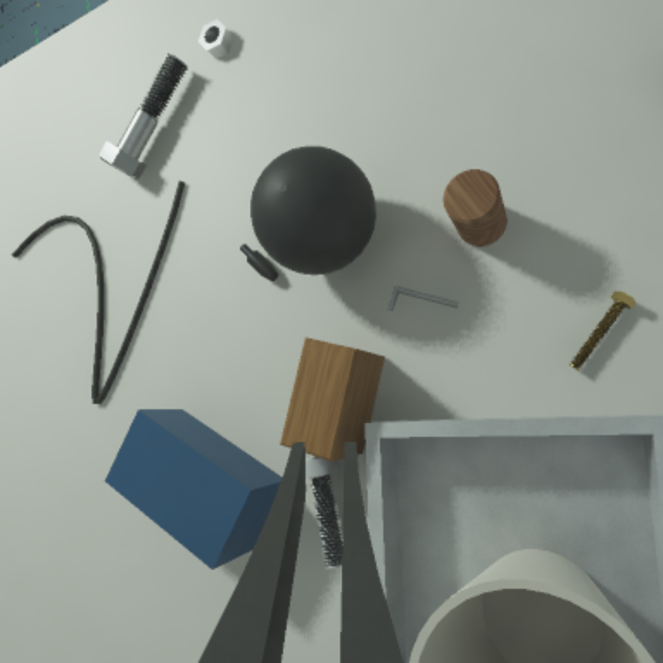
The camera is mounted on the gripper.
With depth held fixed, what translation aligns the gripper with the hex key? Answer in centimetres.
4.5 right / 1.7 up
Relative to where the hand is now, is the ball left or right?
left
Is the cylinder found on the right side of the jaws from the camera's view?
Yes
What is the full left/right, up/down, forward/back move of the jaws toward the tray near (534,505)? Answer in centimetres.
9.4 right / 7.4 down / 9.8 forward
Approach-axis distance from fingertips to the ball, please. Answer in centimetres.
12.9
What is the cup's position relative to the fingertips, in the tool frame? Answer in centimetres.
8.9 right / 12.0 down / 7.8 forward
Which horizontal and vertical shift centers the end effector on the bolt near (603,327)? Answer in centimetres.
12.5 right / 0.9 up
